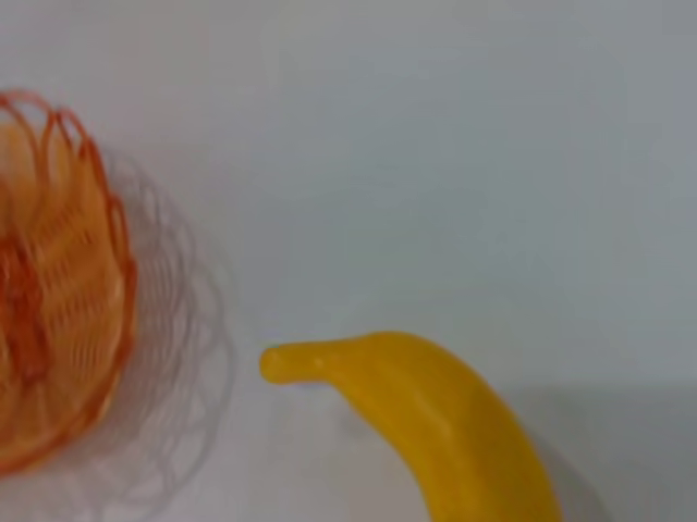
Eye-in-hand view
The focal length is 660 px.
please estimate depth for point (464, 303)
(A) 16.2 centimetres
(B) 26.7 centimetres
(B)
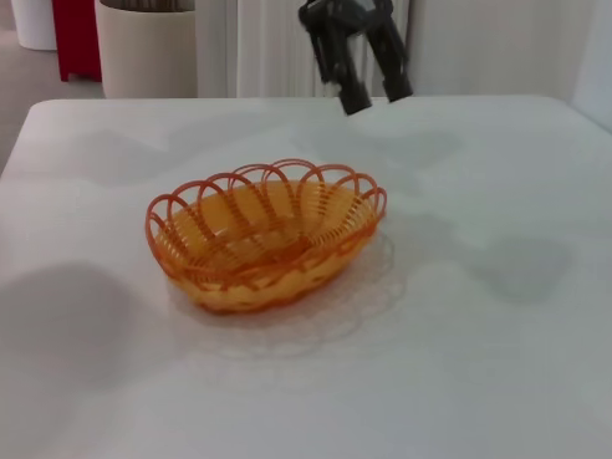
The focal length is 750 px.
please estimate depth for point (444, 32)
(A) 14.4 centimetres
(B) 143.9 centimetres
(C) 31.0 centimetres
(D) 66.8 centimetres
(B)
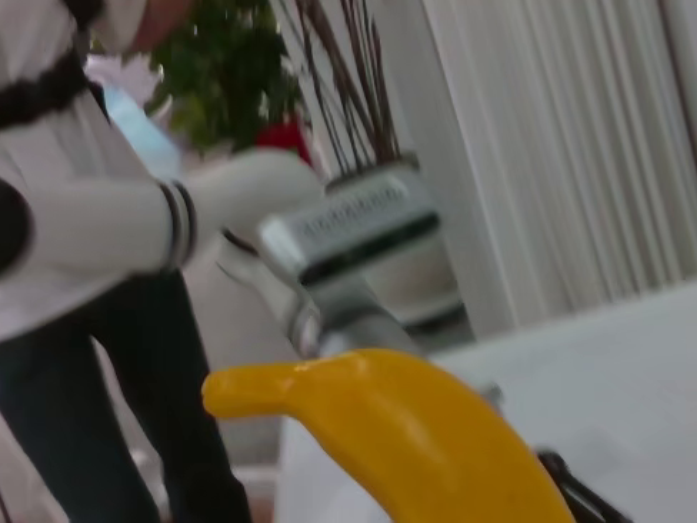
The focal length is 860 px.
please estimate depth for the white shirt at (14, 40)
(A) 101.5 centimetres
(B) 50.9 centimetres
(A)
